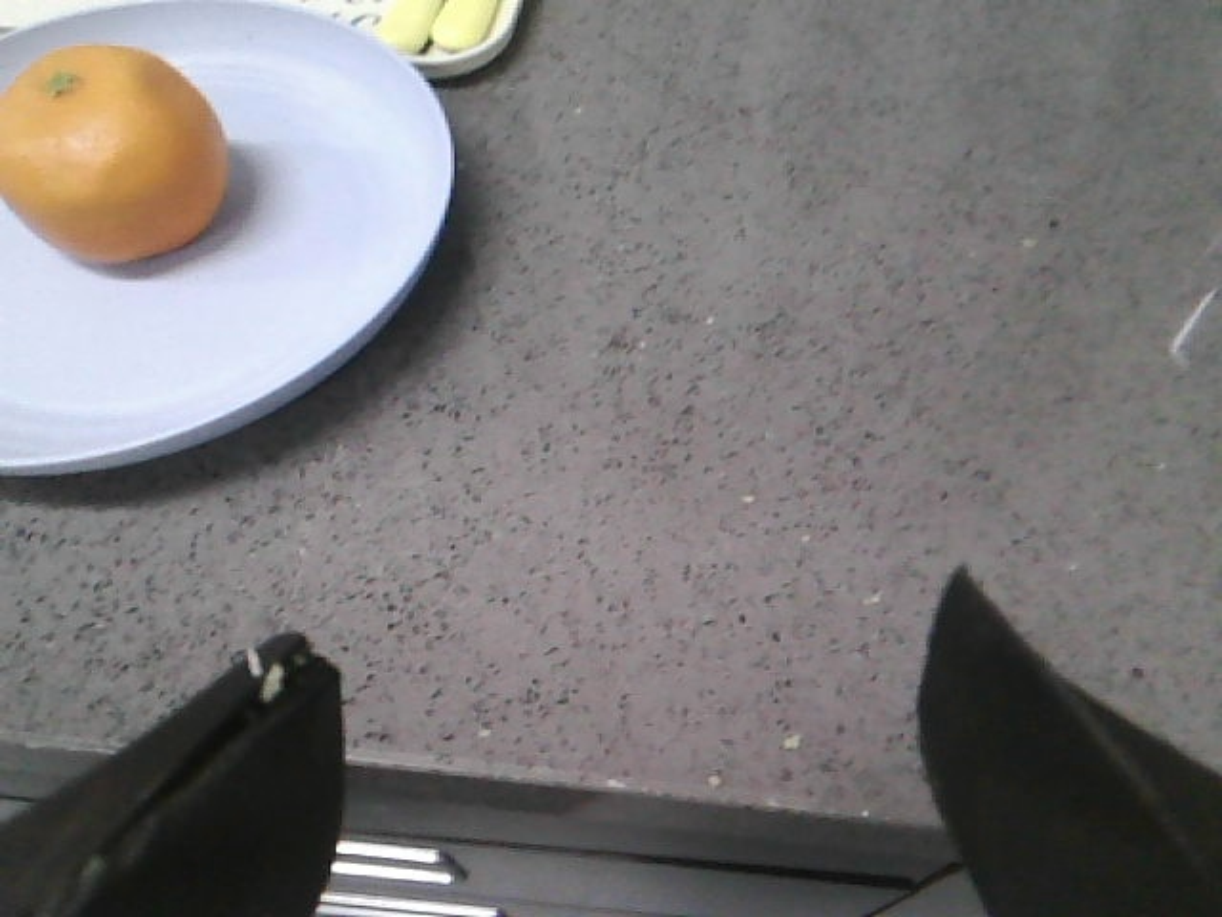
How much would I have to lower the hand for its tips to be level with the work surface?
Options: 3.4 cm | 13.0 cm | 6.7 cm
13.0 cm

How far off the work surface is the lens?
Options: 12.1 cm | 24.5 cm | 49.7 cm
24.5 cm

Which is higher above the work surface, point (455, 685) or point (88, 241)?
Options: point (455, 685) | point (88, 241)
point (88, 241)

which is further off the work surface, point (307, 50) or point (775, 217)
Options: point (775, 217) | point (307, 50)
point (307, 50)

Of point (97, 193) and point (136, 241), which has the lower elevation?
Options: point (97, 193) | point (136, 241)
point (136, 241)

